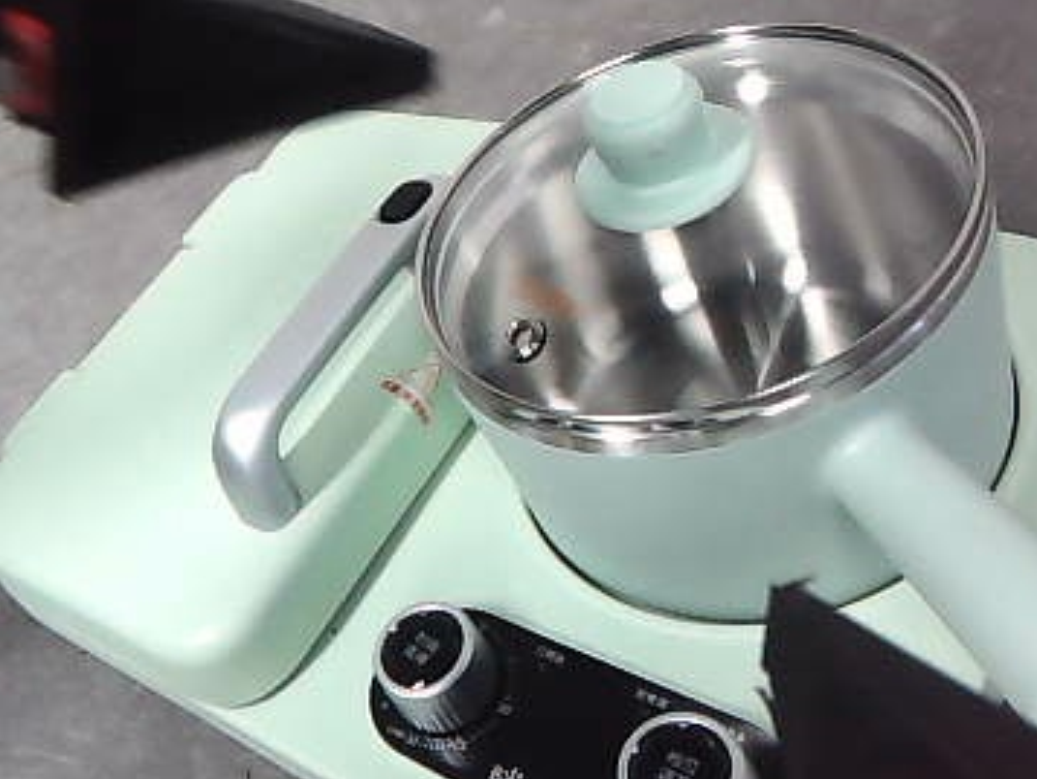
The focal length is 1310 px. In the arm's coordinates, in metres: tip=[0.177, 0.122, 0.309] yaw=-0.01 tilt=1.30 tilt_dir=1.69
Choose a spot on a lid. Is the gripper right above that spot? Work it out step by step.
Lid: pixel (724, 222)
Spot straight below the gripper: below the picture
Offset right in the picture ≈ 0.048 m
Offset up in the picture ≈ 0.207 m
Picture right, in the arm's axes = (cos(yaw), sin(yaw)) = (cos(-0.01), sin(-0.01)) = (1.000, -0.010)
Picture up, in the arm's axes = (-sin(yaw), cos(yaw)) = (0.010, 1.000)
Move = offset right × picture right + offset up × picture up = 0.048 × (1.000, -0.010) + 0.207 × (0.010, 1.000) = (0.050, 0.207) m
Goal = tip + move = (0.177, 0.122) + (0.050, 0.207) = (0.227, 0.329) m
Distance to move = √(0.050² + 0.207²) = 0.213 m
Lined up (within 0.02 m)? 0.213 ≥ 0.02, so no
